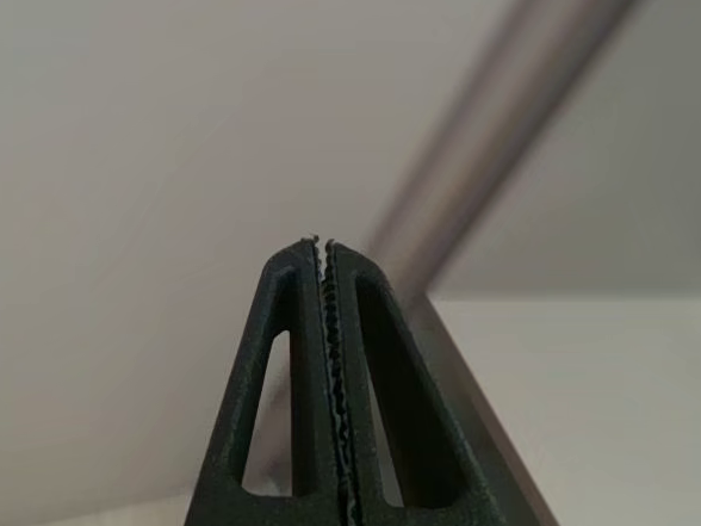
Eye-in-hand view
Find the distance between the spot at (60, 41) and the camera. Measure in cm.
About 41.1 cm from the camera.
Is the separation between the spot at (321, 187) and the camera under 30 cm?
no
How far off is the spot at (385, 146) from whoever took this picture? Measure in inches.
Looks like 23.7 in.
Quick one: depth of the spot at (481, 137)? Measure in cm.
63.0 cm or so.
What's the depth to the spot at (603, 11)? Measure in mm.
Roughly 541 mm.
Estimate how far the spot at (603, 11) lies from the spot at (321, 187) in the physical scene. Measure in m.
Roughly 0.225 m.
